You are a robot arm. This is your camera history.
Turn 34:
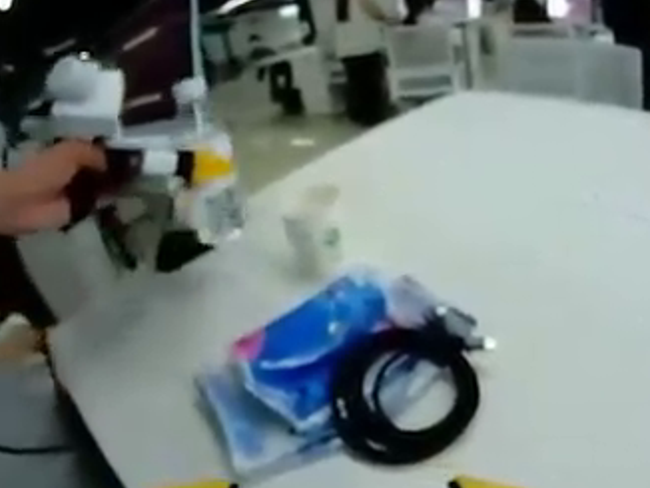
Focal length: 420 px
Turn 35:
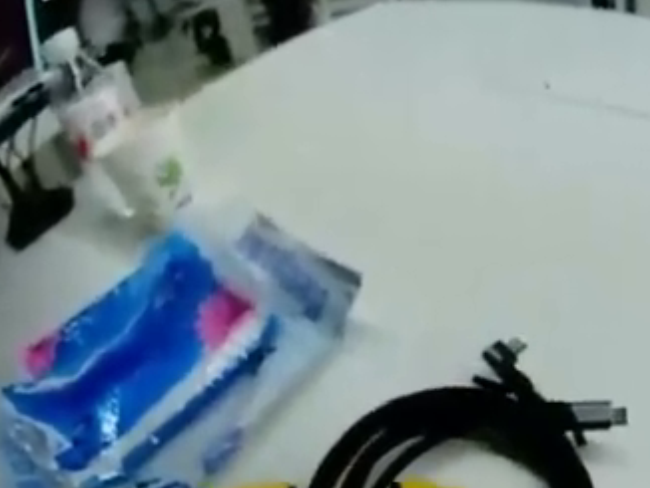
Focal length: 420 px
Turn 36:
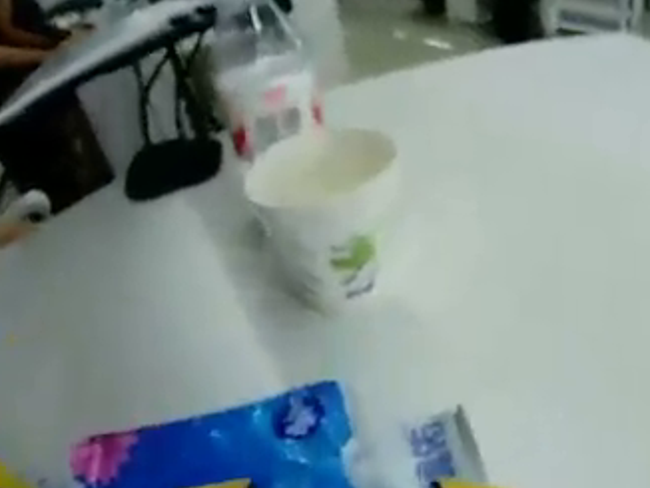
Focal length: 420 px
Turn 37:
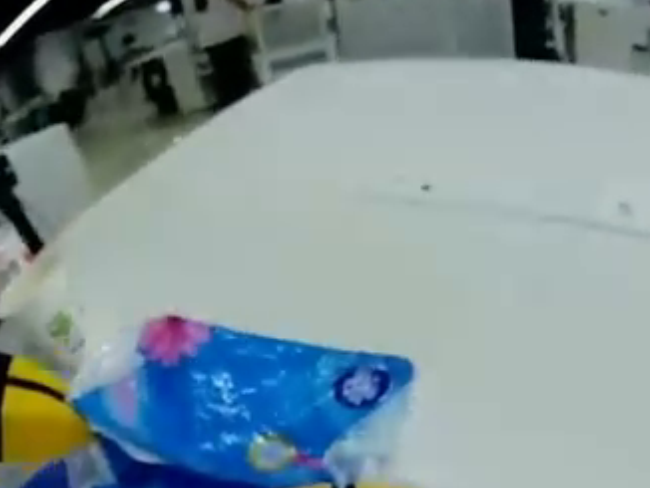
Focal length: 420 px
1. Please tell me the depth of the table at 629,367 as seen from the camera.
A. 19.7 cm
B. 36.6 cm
A.
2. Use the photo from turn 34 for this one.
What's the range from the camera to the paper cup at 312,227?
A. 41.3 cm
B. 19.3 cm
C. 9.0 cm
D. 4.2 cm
A.
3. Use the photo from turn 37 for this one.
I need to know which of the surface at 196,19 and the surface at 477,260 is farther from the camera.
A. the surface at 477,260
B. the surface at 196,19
B.
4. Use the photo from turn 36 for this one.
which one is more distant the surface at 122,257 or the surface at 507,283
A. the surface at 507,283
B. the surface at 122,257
B.
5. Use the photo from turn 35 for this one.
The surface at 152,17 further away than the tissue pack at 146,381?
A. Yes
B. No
A.
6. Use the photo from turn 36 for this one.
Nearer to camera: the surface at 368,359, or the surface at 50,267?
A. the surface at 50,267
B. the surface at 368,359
B.
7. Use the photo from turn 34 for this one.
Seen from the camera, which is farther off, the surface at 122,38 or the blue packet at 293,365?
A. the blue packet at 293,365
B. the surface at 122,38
B.
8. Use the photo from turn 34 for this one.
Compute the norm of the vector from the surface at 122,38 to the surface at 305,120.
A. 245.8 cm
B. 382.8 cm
B.
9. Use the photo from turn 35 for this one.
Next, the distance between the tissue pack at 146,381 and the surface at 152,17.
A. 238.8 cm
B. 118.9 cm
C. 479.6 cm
C.
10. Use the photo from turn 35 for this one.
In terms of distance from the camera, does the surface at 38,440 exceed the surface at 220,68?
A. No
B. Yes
A.
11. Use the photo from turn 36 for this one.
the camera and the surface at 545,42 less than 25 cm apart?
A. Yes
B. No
B.
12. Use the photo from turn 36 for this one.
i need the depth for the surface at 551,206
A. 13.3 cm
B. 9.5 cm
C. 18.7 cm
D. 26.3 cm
D.
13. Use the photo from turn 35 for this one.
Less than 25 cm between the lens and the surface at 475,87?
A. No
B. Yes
A.
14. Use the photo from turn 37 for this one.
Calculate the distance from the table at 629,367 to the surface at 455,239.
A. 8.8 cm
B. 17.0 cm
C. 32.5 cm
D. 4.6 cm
B.
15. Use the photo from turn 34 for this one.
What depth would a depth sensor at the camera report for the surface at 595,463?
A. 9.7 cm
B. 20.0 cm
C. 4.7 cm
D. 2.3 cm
B.
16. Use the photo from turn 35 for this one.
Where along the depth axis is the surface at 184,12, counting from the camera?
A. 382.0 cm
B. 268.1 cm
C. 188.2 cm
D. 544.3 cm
A.
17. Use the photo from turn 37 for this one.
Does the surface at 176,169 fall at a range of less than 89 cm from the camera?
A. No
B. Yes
B.
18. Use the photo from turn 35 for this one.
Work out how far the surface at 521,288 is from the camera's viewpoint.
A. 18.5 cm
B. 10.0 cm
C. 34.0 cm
A.
